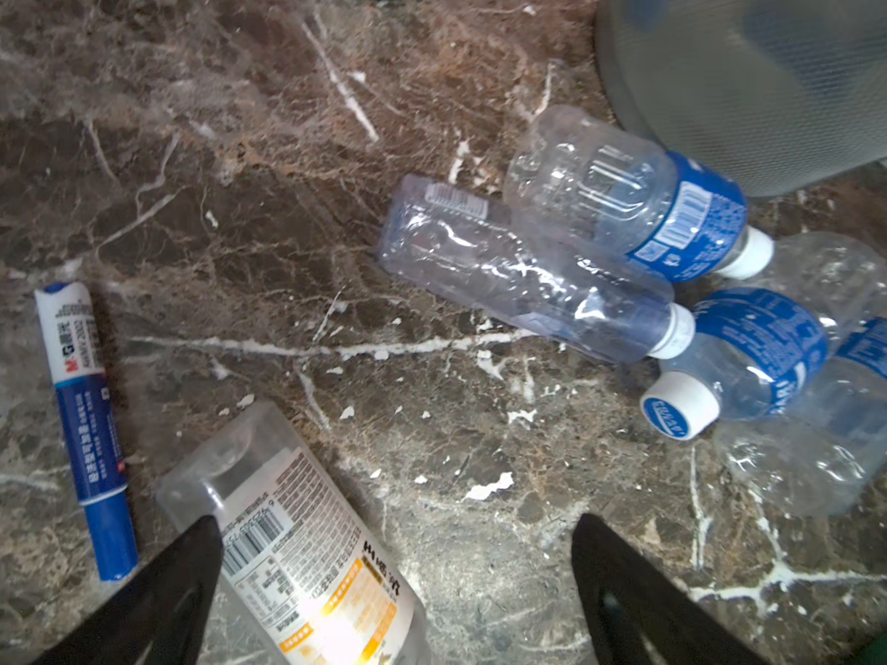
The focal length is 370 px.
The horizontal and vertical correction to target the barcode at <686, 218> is 0.16 m right and 0.04 m up.
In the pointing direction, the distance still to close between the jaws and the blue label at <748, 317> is 0.12 m.
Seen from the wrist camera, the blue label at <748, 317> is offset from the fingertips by 0.20 m right.
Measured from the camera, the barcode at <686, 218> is 0.20 m away.
